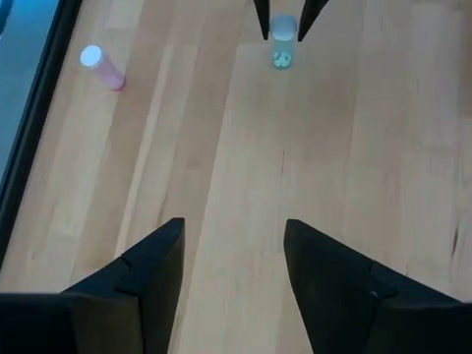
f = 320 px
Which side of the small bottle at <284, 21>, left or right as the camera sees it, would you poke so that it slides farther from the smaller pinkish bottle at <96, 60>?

left

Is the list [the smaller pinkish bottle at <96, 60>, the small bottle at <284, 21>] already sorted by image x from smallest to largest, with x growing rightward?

yes

